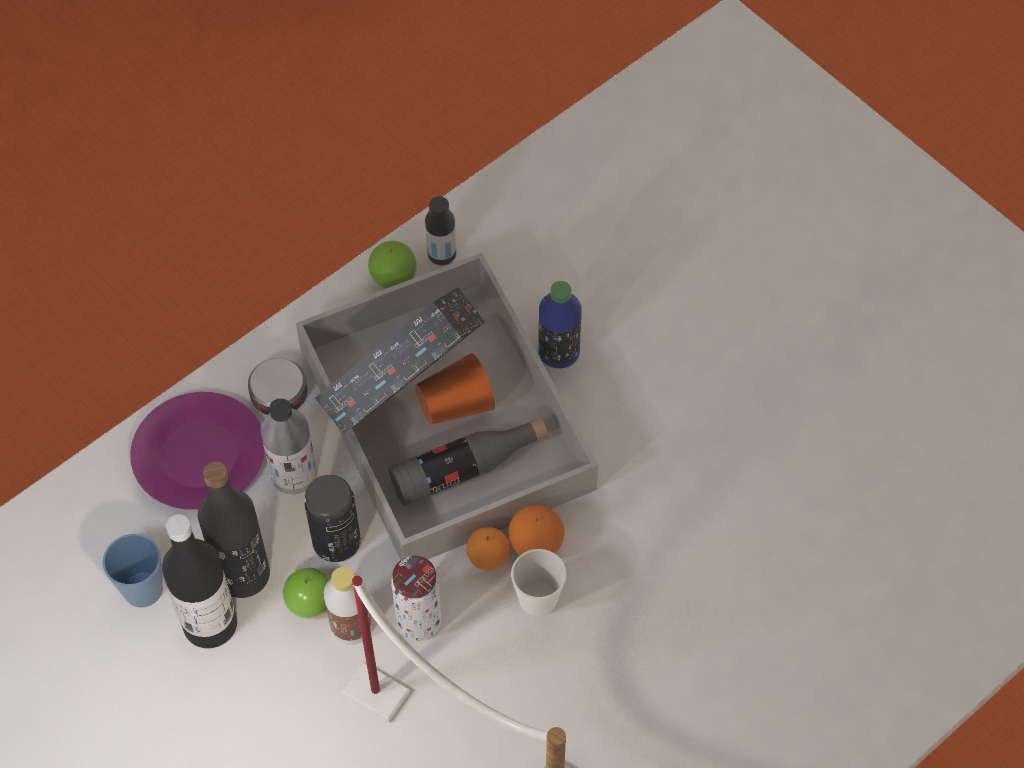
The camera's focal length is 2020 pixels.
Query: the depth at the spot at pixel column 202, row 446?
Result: 2.9 m
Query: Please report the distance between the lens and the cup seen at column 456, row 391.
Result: 2.9 m
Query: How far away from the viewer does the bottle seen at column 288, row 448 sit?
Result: 2.8 m
